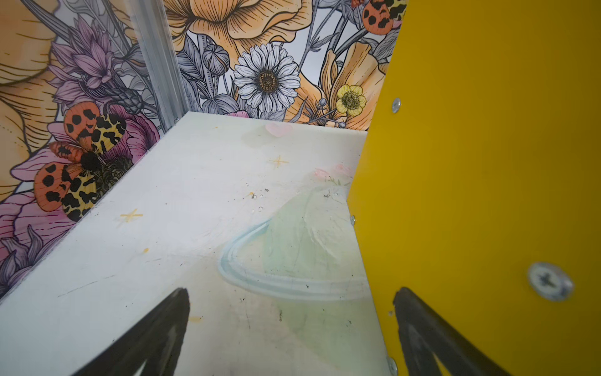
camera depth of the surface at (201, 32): 37.2 cm.
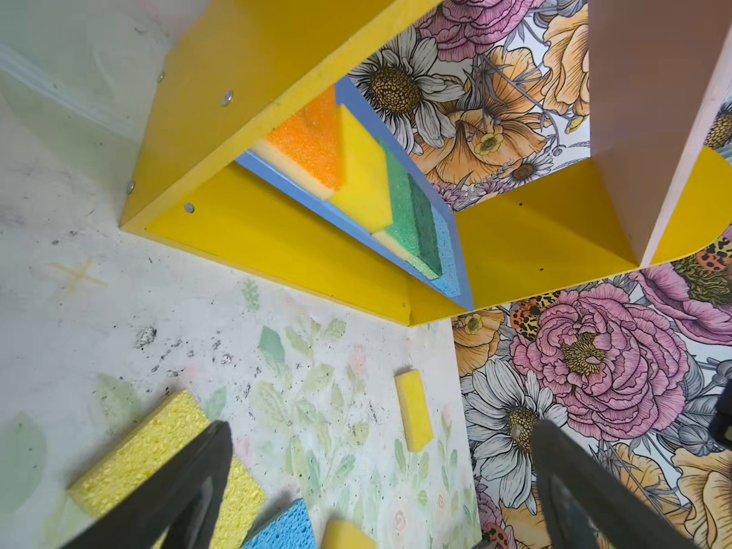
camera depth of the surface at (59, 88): 25.0 cm.
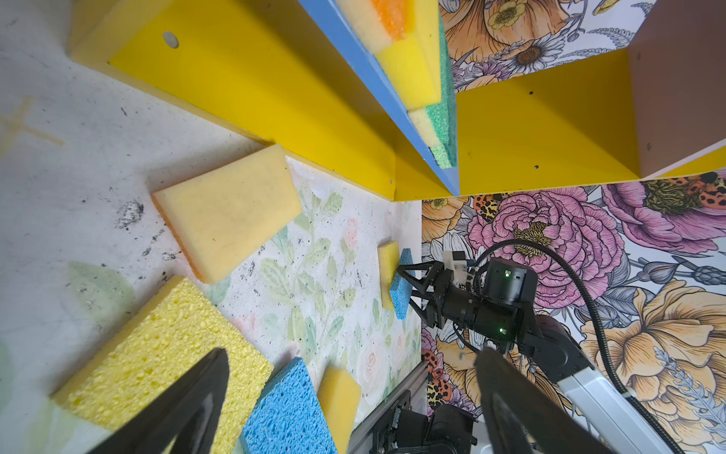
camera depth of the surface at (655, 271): 61.0 cm.
